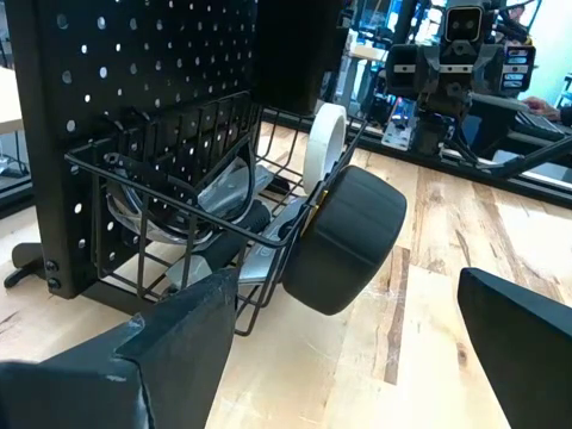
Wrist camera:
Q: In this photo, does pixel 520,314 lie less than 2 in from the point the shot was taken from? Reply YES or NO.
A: NO
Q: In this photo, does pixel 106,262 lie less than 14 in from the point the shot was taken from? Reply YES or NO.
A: YES
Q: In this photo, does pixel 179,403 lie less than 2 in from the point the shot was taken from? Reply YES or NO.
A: NO
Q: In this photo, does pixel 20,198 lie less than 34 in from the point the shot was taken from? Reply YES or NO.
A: YES
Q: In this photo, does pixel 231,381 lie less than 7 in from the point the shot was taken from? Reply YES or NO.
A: NO
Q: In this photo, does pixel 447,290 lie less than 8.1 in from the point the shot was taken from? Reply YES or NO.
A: NO
